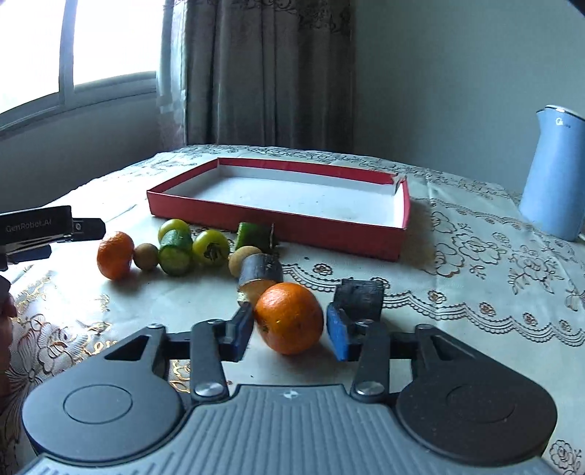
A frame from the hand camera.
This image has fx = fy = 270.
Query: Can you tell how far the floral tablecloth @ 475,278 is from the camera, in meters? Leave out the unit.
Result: 0.226
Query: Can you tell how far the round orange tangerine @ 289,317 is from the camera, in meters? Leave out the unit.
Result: 0.129
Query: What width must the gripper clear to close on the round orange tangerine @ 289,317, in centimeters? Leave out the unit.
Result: 3.5
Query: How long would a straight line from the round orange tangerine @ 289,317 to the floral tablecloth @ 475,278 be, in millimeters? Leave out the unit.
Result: 209
